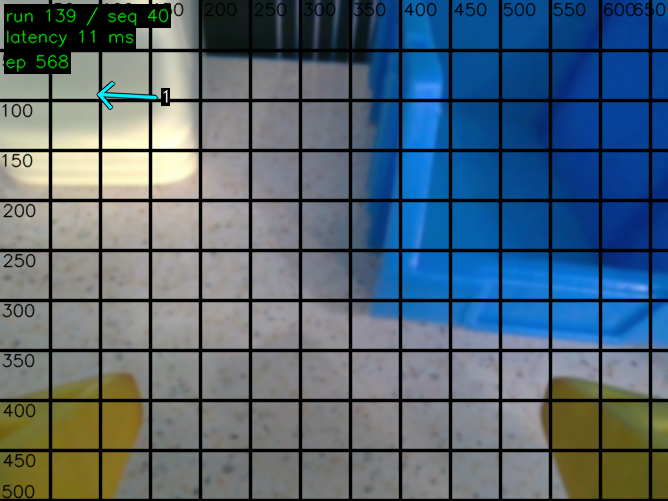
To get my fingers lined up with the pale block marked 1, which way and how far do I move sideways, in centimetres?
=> 12.4 cm to the left
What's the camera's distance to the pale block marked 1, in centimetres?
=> 20.6 cm
